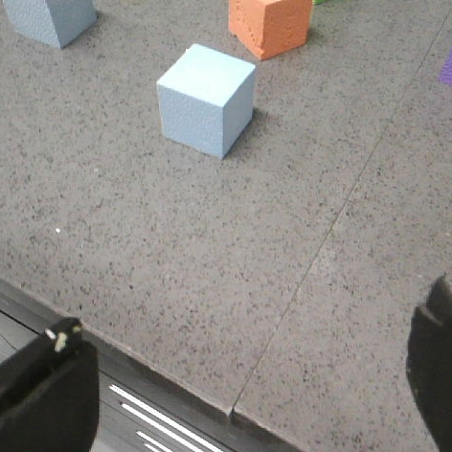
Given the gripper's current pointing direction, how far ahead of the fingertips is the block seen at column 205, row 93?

0.277 m along the approach axis.

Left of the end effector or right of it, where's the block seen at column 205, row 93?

Left, no doubt.

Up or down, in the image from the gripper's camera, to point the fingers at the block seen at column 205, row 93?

Up, as the camera sees it.

